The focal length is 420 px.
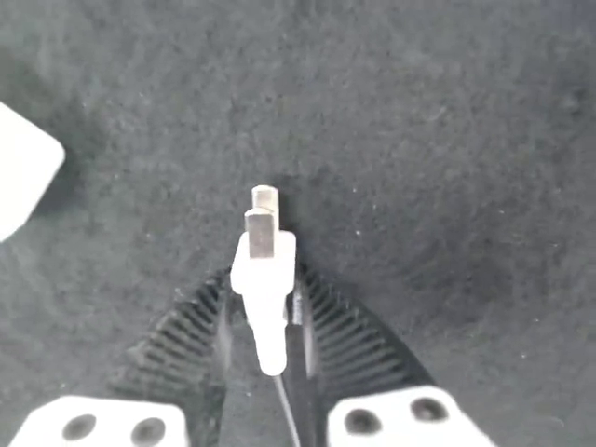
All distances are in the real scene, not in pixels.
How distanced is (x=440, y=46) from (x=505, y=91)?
1.9 cm

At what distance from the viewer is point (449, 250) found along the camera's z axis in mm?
115

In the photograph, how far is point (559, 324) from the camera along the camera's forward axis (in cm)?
12.4

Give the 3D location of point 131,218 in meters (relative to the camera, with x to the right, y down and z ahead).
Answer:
(-0.043, 0.000, 0.112)

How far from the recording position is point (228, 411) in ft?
0.455

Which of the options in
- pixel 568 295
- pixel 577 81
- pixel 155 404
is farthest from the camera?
pixel 568 295

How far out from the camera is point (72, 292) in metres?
0.122

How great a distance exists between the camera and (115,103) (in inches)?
3.97

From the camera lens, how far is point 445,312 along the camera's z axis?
122mm

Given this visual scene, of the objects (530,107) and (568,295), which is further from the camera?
(568,295)

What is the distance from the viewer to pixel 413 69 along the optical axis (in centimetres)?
9.7

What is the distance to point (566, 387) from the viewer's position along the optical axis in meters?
0.133

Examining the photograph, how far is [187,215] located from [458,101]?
73 mm

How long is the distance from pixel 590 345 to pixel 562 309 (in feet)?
0.058

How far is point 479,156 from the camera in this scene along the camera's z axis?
105mm

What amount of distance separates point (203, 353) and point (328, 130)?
0.191 feet

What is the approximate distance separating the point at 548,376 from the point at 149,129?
0.137 metres

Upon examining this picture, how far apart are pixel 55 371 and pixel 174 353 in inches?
2.75

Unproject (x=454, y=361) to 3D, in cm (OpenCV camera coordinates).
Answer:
(4.9, 4.4, 12.9)

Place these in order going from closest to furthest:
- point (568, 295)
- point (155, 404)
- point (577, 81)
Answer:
point (155, 404) < point (577, 81) < point (568, 295)

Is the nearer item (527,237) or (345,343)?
(345,343)

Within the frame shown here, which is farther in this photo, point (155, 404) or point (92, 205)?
point (92, 205)

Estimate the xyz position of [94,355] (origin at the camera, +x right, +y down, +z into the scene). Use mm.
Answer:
(-61, 43, 131)
